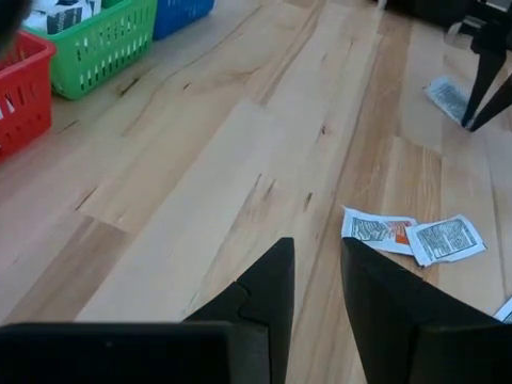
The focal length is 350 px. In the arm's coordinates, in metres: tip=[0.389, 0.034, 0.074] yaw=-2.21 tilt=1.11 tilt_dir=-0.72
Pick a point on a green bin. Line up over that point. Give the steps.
Green bin: at (101, 44)
Where the gripper would land: (281, 347)
Error right in the picture ≈ -0.135 m
Error up in the picture ≈ 0.175 m
Picture right, in the arm's axes = (cos(yaw), sin(yaw)) = (cos(-2.21), sin(-2.21)) = (-0.597, -0.803)
Picture up, in the arm's axes = (-sin(yaw), cos(yaw)) = (0.803, -0.597)
Move = error right × picture right + error up × picture up = -0.135 × (-0.597, -0.803) + 0.175 × (0.803, -0.597) = (0.221, 0.004) m
New position = tip + move = (0.389, 0.034) + (0.221, 0.004) = (0.610, 0.038) m
Length of the move = √(0.221² + 0.004²) = 0.221 m
Already lined up (within 0.02 m)? 0.221 ≥ 0.02, so no
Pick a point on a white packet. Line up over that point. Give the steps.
White packet: at (446, 240)
Where the gripper would land: (281, 347)
Error right in the picture ≈ 0.113 m
Error up in the picture ≈ 0.076 m
Picture right, in the arm's axes = (cos(yaw), sin(yaw)) = (cos(-2.21), sin(-2.21)) = (-0.597, -0.803)
Picture up, in the arm's axes = (-sin(yaw), cos(yaw)) = (0.803, -0.597)
Move = error right × picture right + error up × picture up = 0.113 × (-0.597, -0.803) + 0.076 × (0.803, -0.597) = (-0.006, -0.136) m
New position = tip + move = (0.389, 0.034) + (-0.006, -0.136) = (0.383, -0.102) m
Length of the move = √((-0.006)² + (-0.136)²) = 0.136 m
Already lined up (within 0.02 m)? 0.136 ≥ 0.02, so no
